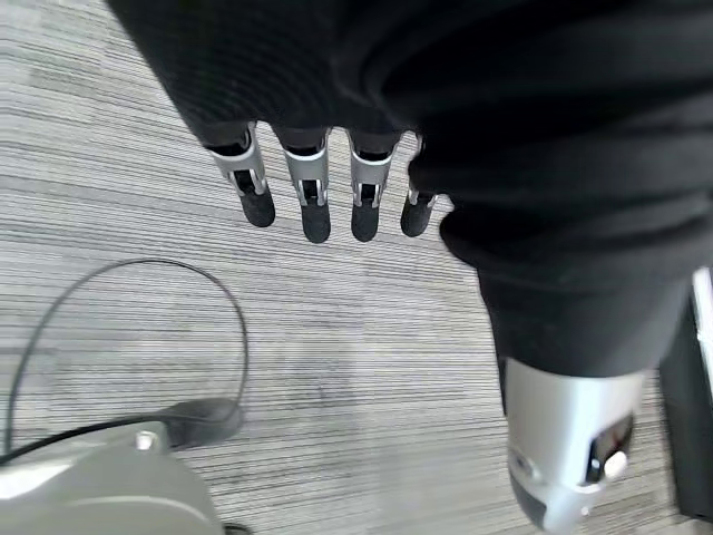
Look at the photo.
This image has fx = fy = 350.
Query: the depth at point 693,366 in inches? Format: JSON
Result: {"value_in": 32.9}
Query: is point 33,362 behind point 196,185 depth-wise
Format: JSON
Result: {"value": false}
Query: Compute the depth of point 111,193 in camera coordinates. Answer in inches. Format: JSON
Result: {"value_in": 19.1}
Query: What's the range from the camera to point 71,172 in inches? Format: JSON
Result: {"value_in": 18.6}
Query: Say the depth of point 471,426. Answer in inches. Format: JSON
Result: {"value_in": 24.6}
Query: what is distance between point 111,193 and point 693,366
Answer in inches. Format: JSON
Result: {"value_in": 48.6}
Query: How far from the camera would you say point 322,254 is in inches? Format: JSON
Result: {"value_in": 22.7}
